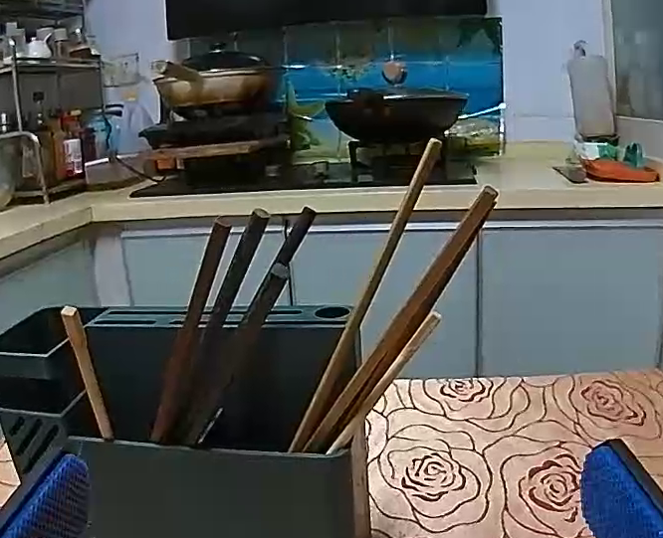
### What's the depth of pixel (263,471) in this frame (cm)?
It's roughly 28.9 cm from the lens.

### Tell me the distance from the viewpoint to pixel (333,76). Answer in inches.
About 64.1 in.

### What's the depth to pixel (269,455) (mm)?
286 mm, roughly.

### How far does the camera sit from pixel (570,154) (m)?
It's about 1.538 m away.

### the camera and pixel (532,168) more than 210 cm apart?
no

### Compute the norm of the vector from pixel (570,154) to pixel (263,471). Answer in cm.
Estimated: 147.6 cm.

